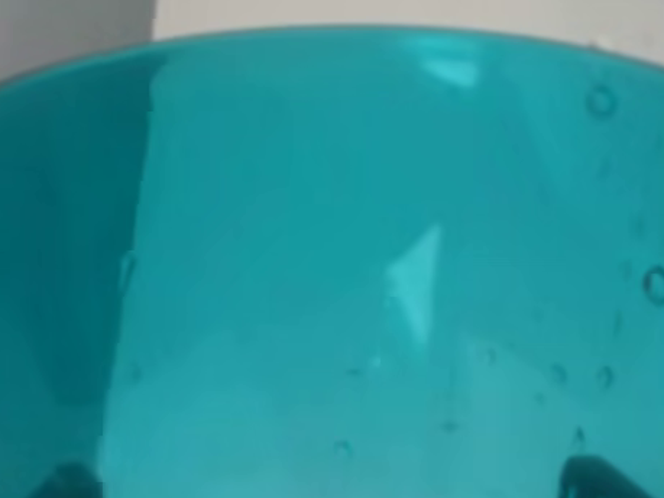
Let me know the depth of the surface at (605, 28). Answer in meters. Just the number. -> 0.292
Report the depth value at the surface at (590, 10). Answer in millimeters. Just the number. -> 297
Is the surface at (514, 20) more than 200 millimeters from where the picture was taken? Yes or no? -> yes
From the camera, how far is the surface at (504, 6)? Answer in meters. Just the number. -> 0.317
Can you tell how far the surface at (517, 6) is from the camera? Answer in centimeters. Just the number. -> 31.4
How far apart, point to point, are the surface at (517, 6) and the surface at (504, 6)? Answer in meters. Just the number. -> 0.005
